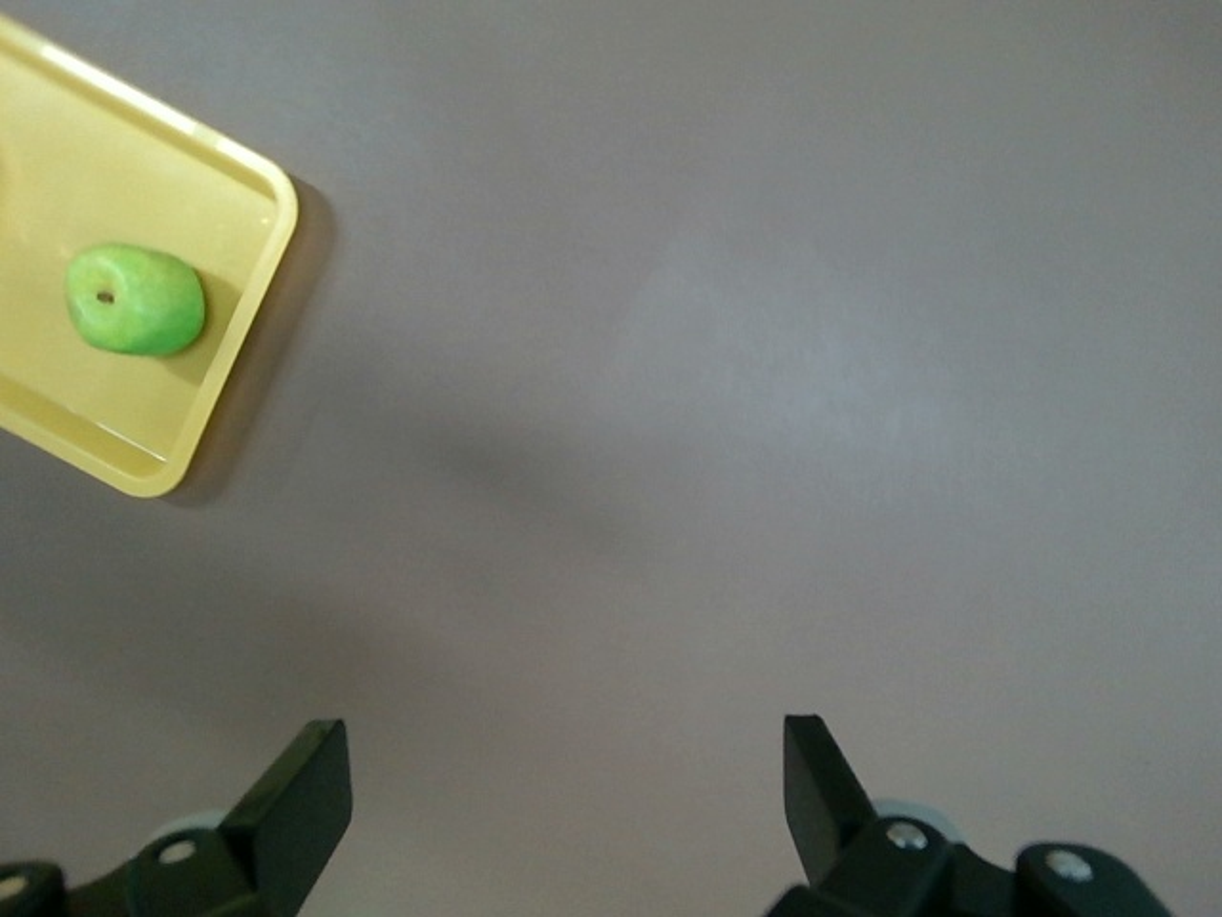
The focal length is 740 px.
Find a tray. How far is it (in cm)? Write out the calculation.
Position in the image: (104, 163)
Opposite edges: (10, 430), (156, 102)
Span in the image = sqrt((156 - 10)^2 + (430 - 102)^2) = 359 px
True span: about 26.0 cm
Depth = focal length * true span / span in the image = 740 * 26.0 / 359 = 53.6 cm
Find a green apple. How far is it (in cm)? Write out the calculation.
Position in the image: (134, 297)
Opposite edges: (134, 247), (134, 354)
Span in the image = 354 - 247 = 107 px
True span: about 7.0 cm
Depth = focal length * true span / span in the image = 740 * 7.0 / 107 = 48.4 cm
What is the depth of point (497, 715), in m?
0.566
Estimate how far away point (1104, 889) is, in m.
0.090
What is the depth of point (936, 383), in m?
0.513
